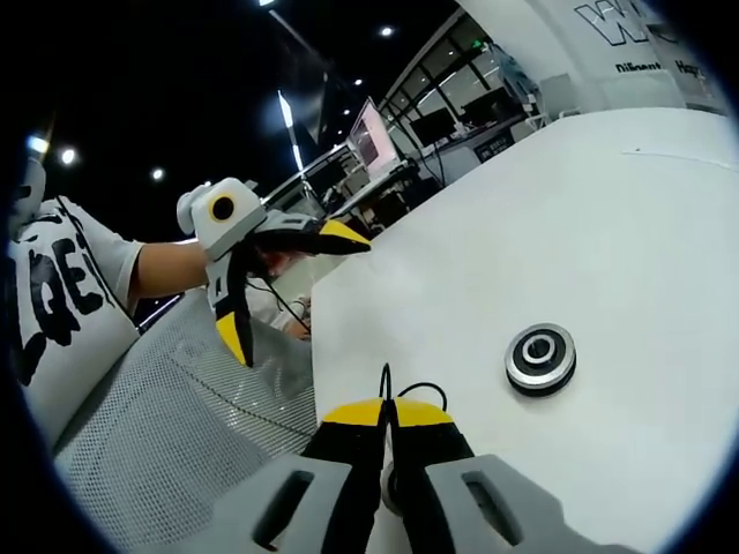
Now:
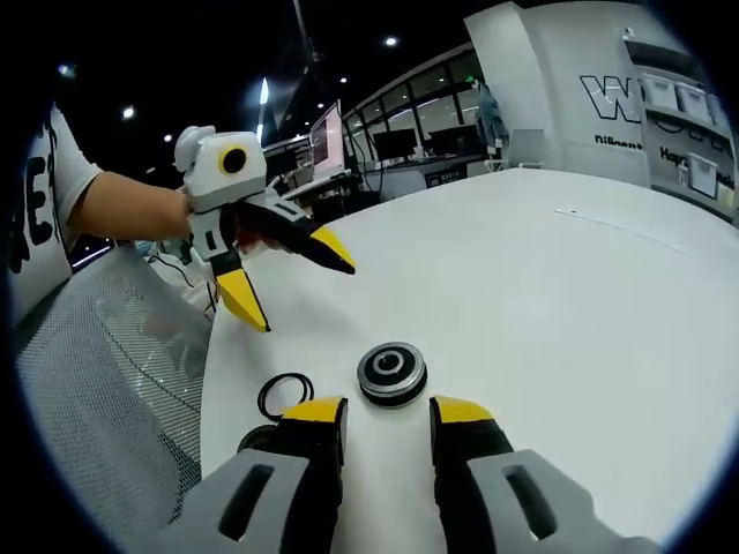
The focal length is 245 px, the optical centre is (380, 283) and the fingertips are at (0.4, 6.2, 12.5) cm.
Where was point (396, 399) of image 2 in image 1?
[551, 387]
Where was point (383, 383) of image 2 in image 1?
[536, 373]
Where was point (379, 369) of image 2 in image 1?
[529, 358]
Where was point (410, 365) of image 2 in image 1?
[561, 349]
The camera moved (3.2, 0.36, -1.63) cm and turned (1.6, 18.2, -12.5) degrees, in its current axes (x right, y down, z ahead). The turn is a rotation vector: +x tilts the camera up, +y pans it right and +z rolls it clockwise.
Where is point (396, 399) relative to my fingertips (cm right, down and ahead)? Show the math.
Match in image 1: (551, 387)
Lens distortion: too large to triangulate
Estimated depth ≈ 13.4 cm
Right of the camera ≈ 0.9 cm
Down from the camera ≈ 6.9 cm
Offset = (right, down, depth) − fingertips = (0.9, 6.9, 13.4) − (0.4, 6.2, 12.5) = (0.5, 0.7, 0.9) cm
If I closed now, would that point be between the fingertips? maybe
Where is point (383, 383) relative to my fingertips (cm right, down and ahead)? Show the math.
Match in image 1: (536, 373)
Lens distortion: too large to triangulate
Estimated depth ≈ 13.7 cm
Right of the camera ≈ 0.2 cm
Down from the camera ≈ 6.0 cm
Offset = (right, down, depth) − fingertips = (0.2, 6.0, 13.7) − (0.4, 6.2, 12.5) = (-0.2, -0.2, 1.2) cm
If I closed now, would that point be between the fingertips? maybe
